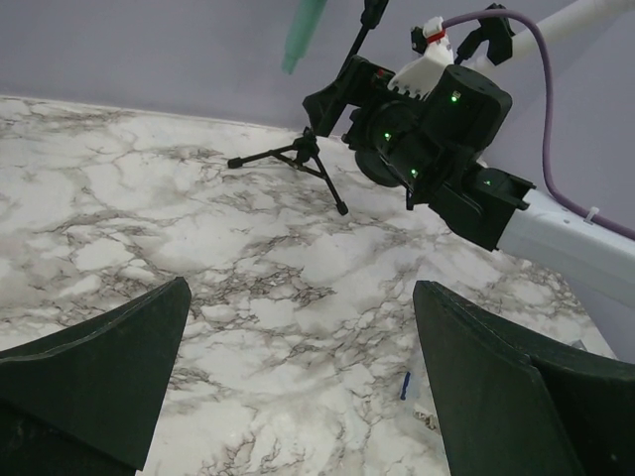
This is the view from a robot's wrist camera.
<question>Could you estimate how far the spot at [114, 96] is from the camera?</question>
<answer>roughly 56.5 cm</answer>
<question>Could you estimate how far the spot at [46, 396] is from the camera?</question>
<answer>roughly 7.1 cm</answer>
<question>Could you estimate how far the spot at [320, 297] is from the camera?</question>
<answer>roughly 52.8 cm</answer>
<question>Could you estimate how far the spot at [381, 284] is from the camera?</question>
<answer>roughly 58.6 cm</answer>
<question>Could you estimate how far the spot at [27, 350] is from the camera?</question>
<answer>roughly 8.3 cm</answer>
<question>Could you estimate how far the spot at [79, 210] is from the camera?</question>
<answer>roughly 45.6 cm</answer>
